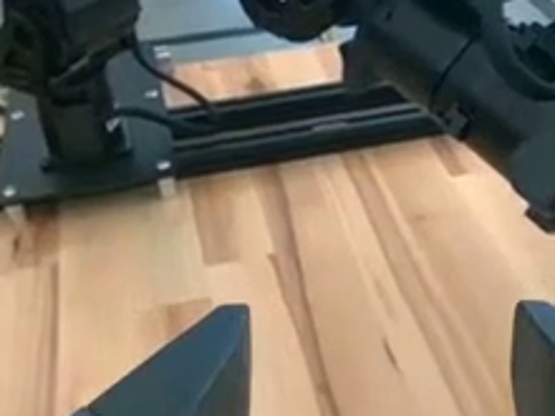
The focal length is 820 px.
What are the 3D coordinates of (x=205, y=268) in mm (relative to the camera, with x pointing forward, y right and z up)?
(525, -45, -38)

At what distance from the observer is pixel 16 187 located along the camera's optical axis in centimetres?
57.2

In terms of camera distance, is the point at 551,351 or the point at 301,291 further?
the point at 301,291

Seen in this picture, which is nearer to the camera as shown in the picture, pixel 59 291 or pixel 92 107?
pixel 59 291

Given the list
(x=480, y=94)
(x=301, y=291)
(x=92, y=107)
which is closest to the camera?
(x=480, y=94)

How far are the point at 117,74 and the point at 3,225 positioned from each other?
0.16 meters

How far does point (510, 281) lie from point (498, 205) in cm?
7.6

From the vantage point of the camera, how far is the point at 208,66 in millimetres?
745

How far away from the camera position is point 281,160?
0.61 m

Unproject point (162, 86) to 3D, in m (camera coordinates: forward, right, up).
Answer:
(0.715, -0.099, 0.105)

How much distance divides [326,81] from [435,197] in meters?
0.18

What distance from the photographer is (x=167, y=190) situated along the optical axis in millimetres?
587

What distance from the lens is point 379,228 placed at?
21.46 inches

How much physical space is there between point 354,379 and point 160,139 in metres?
0.25

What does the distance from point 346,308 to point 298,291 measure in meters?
0.03

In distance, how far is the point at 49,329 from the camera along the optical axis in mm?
491

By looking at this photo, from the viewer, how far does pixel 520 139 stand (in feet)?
1.09

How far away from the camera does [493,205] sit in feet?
1.82

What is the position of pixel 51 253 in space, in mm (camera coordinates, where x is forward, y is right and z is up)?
(548, -148, -30)

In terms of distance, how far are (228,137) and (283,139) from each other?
0.04 metres

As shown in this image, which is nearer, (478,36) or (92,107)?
(478,36)

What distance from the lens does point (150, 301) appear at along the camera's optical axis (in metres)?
0.51

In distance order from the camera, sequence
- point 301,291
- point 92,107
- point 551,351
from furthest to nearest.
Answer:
point 92,107, point 301,291, point 551,351
